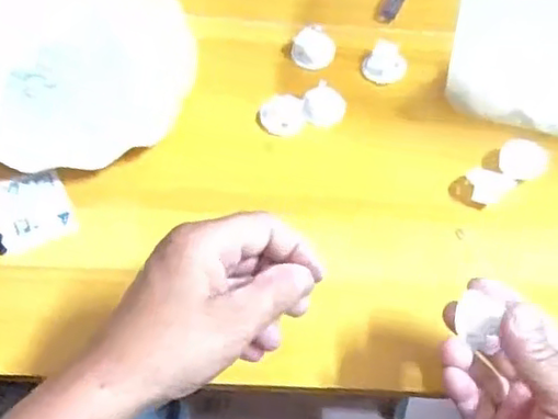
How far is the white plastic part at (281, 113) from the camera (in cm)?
52.0
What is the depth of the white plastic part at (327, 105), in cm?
52.7
